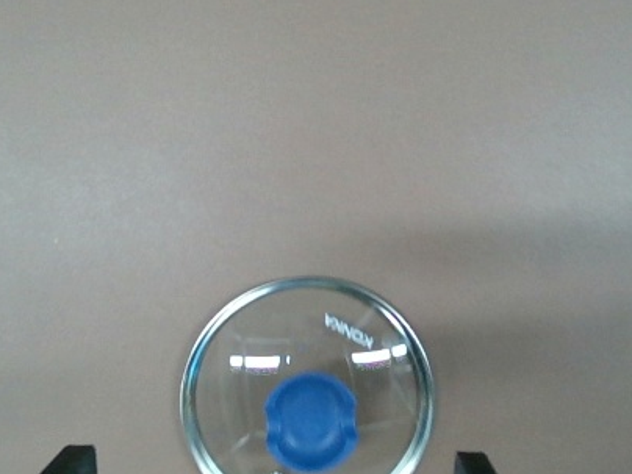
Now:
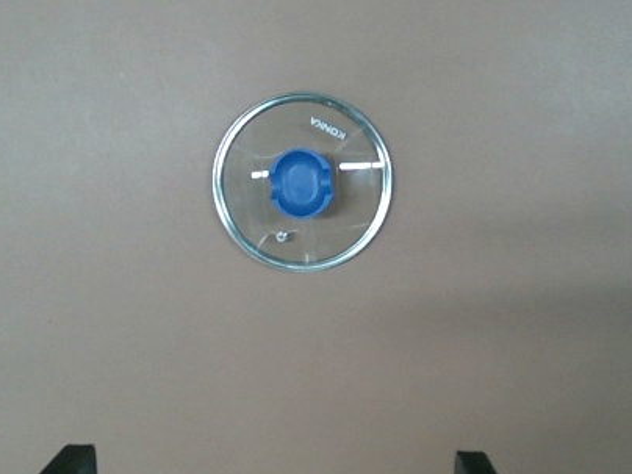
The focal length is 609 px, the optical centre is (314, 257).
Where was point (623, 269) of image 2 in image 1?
out of view
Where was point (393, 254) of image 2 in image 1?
out of view
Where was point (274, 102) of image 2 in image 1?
[275, 287]
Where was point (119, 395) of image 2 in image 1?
out of view
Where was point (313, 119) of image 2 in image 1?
[329, 317]
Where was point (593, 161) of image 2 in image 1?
out of view
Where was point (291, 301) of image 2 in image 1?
out of view
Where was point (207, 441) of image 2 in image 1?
out of view
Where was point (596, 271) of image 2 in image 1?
out of view
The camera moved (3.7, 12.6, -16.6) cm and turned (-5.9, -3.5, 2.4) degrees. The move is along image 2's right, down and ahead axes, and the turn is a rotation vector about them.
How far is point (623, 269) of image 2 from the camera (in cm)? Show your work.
In image 1: out of view, so can't triangulate
Depth by eye ≈ 59.9 cm
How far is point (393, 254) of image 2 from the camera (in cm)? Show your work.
In image 1: out of view, so can't triangulate
Depth by eye ≈ 60.1 cm
